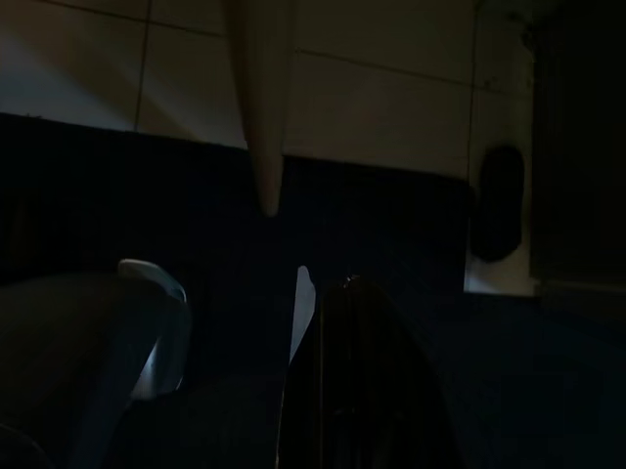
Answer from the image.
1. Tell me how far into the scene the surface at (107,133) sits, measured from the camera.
22.5 in
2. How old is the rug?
Can't tell from the photo.
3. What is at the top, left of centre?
It looks like a pale, tapered furniture leg.
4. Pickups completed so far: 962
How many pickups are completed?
962 pickups have been completed.
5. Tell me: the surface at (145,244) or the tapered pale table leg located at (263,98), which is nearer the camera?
The tapered pale table leg located at (263,98)
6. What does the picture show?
A very dim view of a dark rug on a pale tiled floor, with a tapered leg at the top, a dark rounded object on the right and what look like gripper parts at the bottom.
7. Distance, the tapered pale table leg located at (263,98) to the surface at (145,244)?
14.2 in
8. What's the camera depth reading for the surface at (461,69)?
26.9 in
